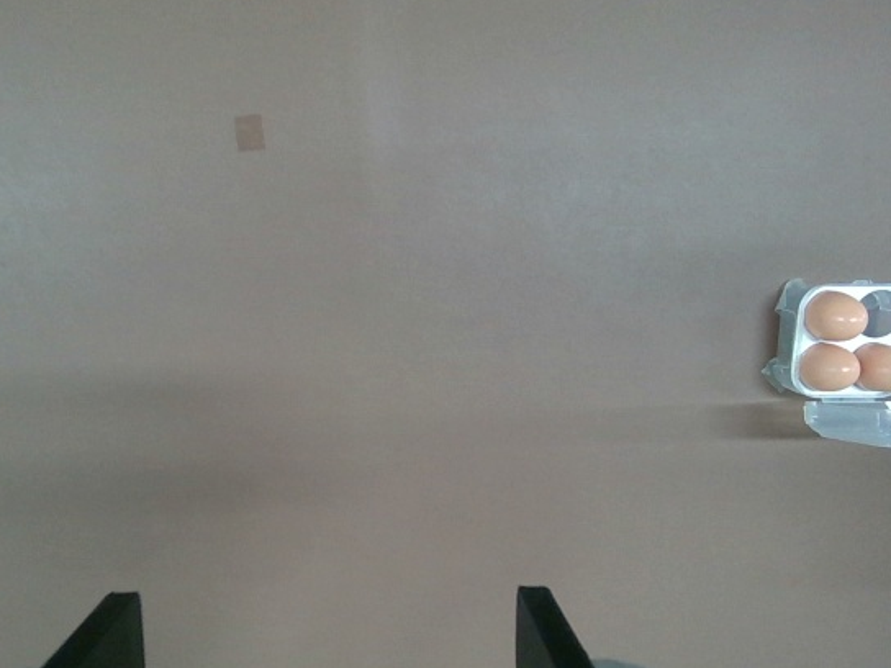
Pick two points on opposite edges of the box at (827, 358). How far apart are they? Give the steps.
Physical size ≈ 12.9 cm
Endpoints: (827, 285), (827, 436)
Size in the image = 436 - 285 = 151 px
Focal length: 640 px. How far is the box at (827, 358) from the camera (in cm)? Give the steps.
Depth = focal length * physical size / size in the image = 640 * 12.9 / 151 = 54.7 cm
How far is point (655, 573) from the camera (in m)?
0.615
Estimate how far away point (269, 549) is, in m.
0.609
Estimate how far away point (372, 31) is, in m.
0.538
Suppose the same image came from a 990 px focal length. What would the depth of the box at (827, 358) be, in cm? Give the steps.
Depth = focal length * physical size / size in the image = 990 * 12.9 / 151 = 84.6 cm
